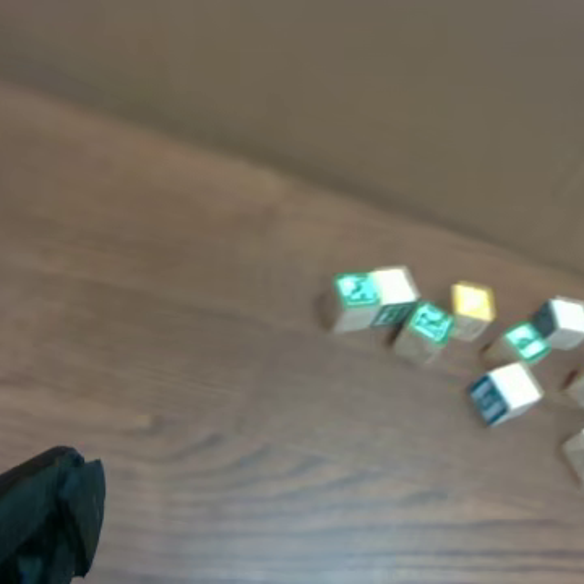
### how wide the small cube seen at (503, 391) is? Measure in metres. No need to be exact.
About 0.04 metres

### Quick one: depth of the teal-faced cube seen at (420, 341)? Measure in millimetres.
About 379 millimetres

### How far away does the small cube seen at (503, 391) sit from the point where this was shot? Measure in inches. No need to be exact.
About 14 inches

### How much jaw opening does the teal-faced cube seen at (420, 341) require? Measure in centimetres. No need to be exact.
About 3 centimetres

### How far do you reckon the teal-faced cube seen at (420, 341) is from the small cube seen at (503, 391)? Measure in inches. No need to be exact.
About 3 inches

